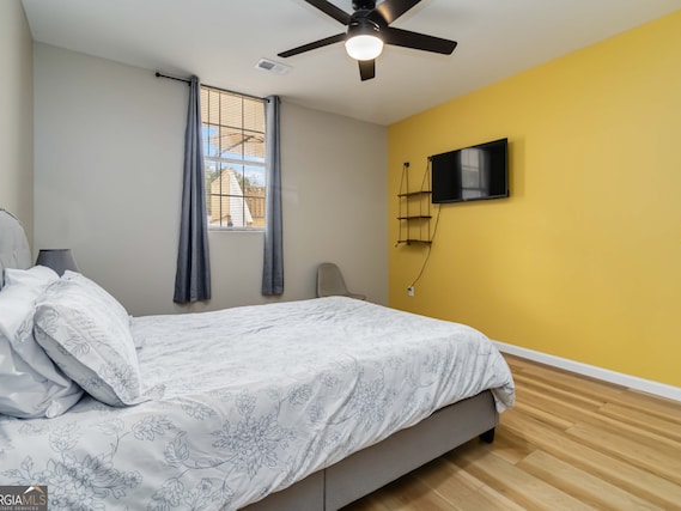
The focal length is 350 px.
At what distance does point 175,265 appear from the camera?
3.58m

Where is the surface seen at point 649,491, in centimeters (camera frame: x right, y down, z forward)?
(144, 110, 156)

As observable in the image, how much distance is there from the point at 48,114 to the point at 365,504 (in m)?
3.76

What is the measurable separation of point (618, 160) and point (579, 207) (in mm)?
450

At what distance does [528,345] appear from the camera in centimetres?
338

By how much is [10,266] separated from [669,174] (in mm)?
4071

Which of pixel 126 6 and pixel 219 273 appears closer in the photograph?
pixel 126 6

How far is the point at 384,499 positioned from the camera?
63.1 inches

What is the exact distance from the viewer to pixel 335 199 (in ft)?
15.0

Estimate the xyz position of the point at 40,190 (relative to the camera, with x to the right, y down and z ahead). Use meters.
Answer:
(-2.53, -0.55, 3.04)

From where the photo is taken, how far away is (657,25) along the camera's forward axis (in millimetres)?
2515

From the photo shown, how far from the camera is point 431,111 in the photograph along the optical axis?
432 centimetres

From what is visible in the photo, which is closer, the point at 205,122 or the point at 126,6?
the point at 126,6

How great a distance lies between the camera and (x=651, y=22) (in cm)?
254

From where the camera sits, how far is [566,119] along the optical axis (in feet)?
10.0

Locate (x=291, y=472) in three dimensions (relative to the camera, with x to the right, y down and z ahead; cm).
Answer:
(-17, 76, 123)

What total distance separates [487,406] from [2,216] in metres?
2.61

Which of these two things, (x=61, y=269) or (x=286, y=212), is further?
(x=286, y=212)

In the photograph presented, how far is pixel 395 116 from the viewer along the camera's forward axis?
4.63m

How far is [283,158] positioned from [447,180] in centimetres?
195

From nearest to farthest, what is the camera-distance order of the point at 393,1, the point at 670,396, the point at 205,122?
the point at 393,1 → the point at 670,396 → the point at 205,122

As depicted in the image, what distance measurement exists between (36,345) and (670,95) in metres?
3.90

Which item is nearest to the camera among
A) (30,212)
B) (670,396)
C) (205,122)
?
(670,396)
